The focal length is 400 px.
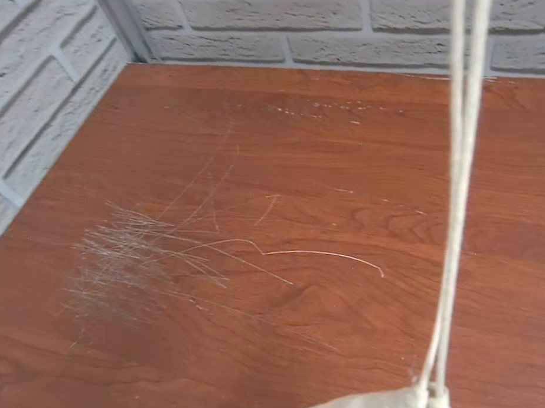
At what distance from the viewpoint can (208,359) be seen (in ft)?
1.080

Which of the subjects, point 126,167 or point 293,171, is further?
point 126,167

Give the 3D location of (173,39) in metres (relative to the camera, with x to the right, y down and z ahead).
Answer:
(-0.150, -0.237, 0.682)

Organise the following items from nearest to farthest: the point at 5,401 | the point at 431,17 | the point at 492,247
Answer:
the point at 492,247, the point at 5,401, the point at 431,17

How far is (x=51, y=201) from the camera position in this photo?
1.642 ft

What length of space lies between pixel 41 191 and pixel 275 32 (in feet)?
1.185

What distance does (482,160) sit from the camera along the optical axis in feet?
1.223

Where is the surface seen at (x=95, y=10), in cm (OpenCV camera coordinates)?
(-22.7, -23.2, 58.7)

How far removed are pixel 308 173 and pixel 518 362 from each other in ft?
0.831

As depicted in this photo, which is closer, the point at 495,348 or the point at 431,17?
the point at 495,348

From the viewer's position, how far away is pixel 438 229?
0.341 meters

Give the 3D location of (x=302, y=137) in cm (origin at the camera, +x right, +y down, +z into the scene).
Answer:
(3.6, -6.7, 45.4)

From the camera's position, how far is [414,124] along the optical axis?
422 mm

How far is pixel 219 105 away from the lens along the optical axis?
52.2 centimetres

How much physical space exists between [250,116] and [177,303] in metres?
0.230

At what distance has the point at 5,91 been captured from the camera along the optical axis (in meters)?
0.497

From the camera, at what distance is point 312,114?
0.470 meters

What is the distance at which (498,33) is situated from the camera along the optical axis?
46.0 cm

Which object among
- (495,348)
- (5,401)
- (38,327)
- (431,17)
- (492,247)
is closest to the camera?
(495,348)

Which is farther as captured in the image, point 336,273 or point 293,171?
point 293,171

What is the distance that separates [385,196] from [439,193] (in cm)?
5.0

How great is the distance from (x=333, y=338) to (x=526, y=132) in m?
0.273

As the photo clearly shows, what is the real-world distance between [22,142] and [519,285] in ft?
1.798
